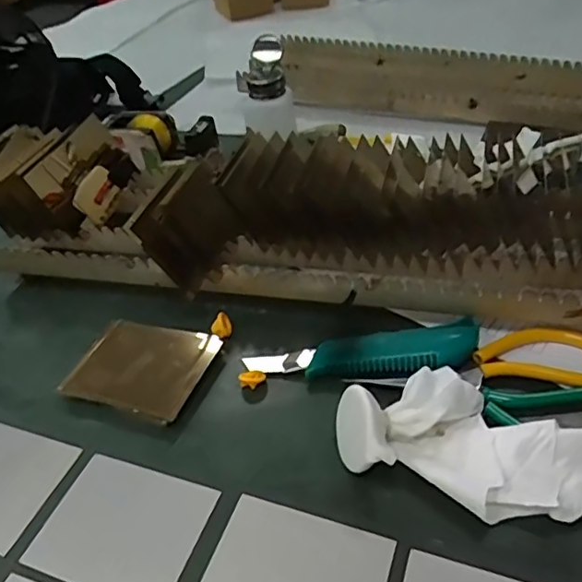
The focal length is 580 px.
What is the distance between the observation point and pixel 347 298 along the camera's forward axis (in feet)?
1.510

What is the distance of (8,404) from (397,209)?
0.334 m

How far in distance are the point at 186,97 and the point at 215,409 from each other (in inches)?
24.48

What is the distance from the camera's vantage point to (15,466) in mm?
404

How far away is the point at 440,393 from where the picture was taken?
0.380 m

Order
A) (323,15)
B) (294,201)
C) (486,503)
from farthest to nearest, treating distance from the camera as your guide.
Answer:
1. (323,15)
2. (294,201)
3. (486,503)

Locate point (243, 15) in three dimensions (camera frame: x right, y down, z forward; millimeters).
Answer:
(-91, -531, 1108)

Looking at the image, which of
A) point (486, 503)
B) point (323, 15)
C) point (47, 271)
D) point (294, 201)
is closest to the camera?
point (486, 503)

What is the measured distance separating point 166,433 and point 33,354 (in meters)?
0.156

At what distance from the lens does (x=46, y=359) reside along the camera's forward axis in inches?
18.97

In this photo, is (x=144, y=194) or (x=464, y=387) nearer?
(x=464, y=387)

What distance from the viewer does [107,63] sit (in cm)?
78.7

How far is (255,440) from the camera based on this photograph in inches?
15.81

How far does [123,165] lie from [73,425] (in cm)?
32.3

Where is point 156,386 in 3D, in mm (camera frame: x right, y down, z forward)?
(-100, 71, 430)

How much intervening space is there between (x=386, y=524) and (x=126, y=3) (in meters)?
1.267

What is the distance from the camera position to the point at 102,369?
1.465ft

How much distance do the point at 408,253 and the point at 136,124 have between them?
35.8 centimetres

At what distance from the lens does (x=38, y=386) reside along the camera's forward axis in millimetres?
463

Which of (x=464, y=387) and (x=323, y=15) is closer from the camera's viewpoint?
(x=464, y=387)

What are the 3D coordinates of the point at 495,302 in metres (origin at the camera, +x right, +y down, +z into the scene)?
(0.153, 0.008, 0.434)

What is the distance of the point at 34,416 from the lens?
43.7cm
